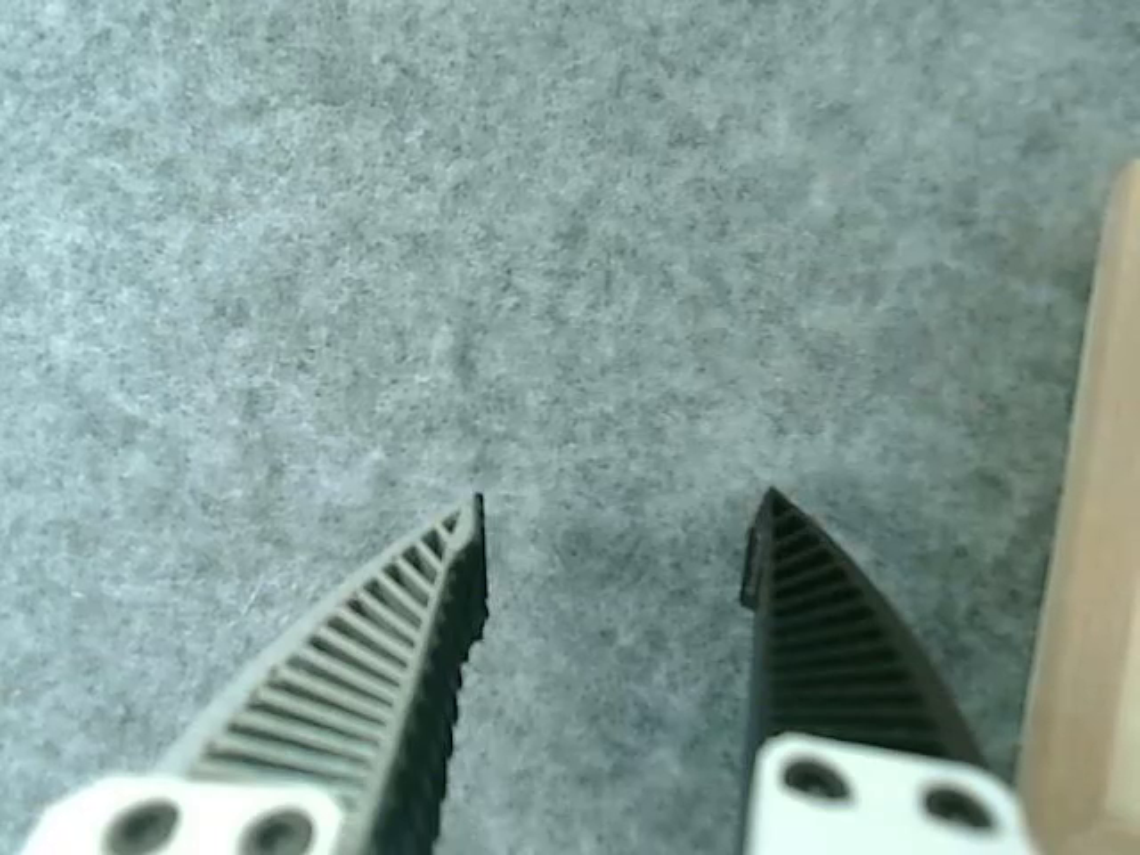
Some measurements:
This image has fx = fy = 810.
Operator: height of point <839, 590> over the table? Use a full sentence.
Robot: Relative to the table, the height of point <839, 590> is 2.9 cm.
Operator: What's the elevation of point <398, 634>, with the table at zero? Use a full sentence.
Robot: Relative to the table, the height of point <398, 634> is 3.9 cm.
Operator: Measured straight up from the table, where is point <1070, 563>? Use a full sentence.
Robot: Point <1070, 563> is 1.7 cm above the table.
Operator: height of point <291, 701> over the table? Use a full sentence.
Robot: Relative to the table, the height of point <291, 701> is 5.0 cm.
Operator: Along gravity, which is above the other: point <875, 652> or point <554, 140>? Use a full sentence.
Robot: Of point <875, 652> and point <554, 140>, point <875, 652> is higher.
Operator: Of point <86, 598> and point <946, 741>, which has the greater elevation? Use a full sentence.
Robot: Of point <86, 598> and point <946, 741>, point <946, 741> is higher.
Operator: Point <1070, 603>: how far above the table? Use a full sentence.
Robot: Measured up from the table, point <1070, 603> is at 1.9 cm.
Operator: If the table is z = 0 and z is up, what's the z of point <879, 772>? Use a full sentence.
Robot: Relative to the table, the height of point <879, 772> is 5.8 cm.
